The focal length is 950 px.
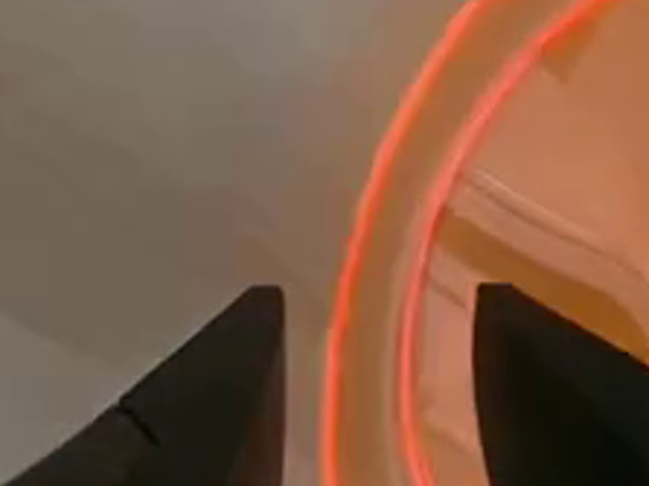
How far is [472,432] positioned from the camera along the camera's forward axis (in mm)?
146

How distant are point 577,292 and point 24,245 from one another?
0.082 m

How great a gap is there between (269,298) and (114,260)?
0.086 ft

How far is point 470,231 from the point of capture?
5.48 inches

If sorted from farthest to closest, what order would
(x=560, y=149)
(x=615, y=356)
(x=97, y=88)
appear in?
(x=560, y=149) → (x=97, y=88) → (x=615, y=356)

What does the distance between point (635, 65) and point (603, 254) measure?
2.9cm

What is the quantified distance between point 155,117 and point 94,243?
1.7 centimetres

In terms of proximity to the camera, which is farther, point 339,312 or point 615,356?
point 339,312

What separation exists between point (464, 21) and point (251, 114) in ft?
0.109

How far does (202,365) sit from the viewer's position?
0.277ft

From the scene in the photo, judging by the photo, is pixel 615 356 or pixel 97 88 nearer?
pixel 615 356

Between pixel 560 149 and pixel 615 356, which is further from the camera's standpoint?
pixel 560 149

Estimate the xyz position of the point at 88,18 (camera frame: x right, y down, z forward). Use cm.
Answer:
(-2.8, -2.7, 11.2)

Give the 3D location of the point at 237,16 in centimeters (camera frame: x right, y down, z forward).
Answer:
(-1.1, -2.9, 11.9)

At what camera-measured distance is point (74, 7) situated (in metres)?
0.111

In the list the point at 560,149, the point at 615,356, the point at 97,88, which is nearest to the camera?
the point at 615,356

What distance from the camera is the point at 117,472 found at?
66 mm

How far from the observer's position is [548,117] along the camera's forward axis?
0.461ft

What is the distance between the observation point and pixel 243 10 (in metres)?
0.119

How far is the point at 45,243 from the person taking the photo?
11.6cm

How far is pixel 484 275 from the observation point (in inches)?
5.58

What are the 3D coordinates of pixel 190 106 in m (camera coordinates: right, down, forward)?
(-0.017, -0.017, 0.119)
